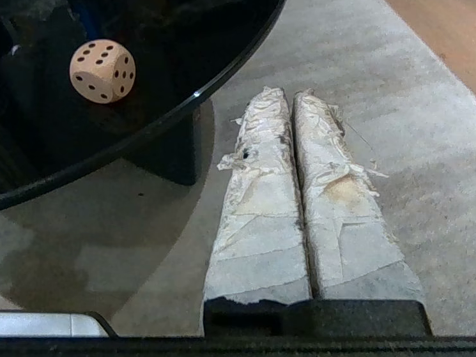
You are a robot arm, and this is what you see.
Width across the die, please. 2.5 inches
